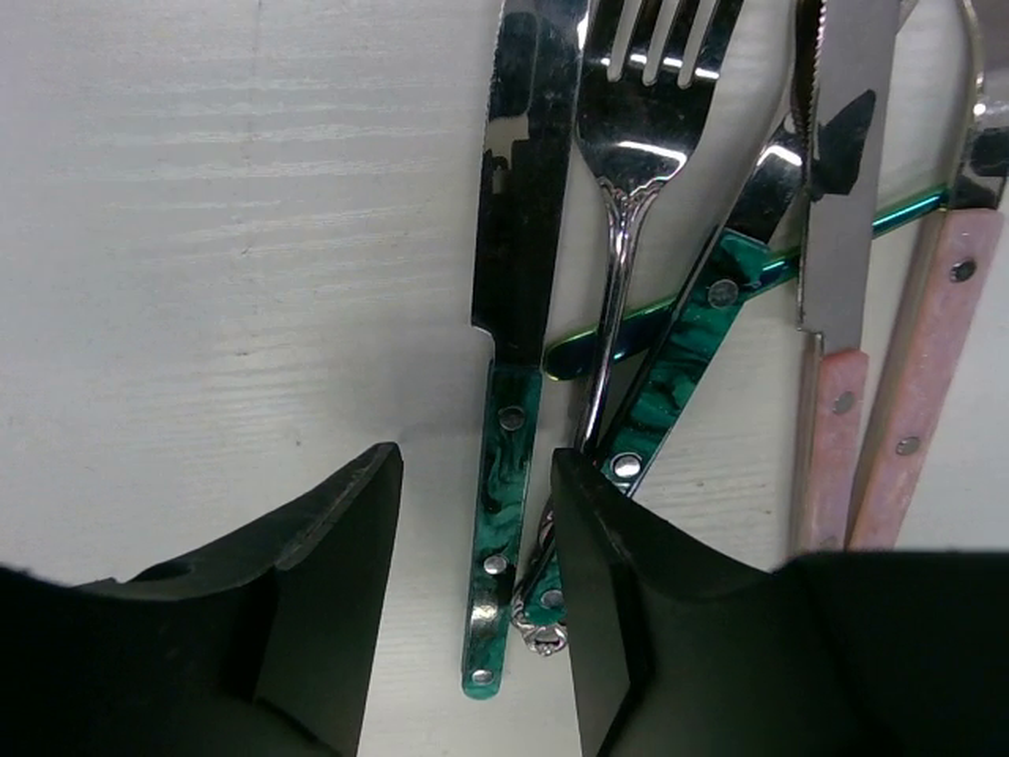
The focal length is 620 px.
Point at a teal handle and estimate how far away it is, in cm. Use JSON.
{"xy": [510, 409], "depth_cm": 14.7}
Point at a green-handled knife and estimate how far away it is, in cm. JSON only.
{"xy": [538, 55], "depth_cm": 11.5}
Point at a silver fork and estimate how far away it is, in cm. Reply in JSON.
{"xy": [639, 130], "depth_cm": 12.2}
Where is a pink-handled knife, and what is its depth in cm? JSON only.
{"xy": [951, 267], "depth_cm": 13.3}
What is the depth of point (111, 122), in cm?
11.9
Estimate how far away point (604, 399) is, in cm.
14.7
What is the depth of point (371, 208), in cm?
12.9
